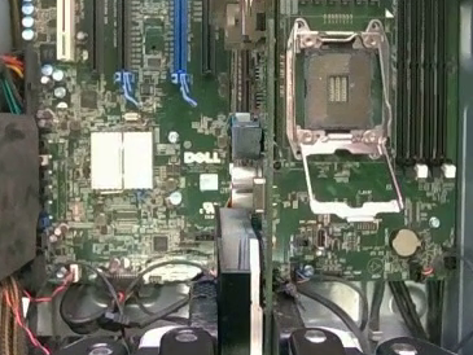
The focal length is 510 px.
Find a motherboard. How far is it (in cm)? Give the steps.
Location: (170, 122)
Opposite edges: (42, 72), (455, 72)
Size in pixels = 455 - 42 = 413 px
Real size ≈ 30.2 cm
Distance from the camera = focal length × real size / size in pixels = 510 × 30.2 / 413 = 37.3 cm
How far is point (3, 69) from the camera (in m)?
0.322
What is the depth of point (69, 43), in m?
0.358
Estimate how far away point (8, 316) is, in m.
0.307
